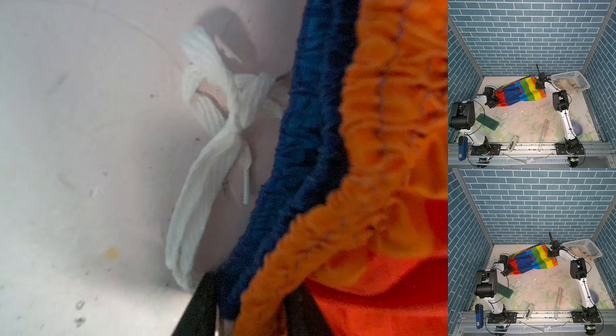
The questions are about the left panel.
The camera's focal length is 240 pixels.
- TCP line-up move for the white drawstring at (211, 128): 1.3 cm left, then 5.2 cm up.
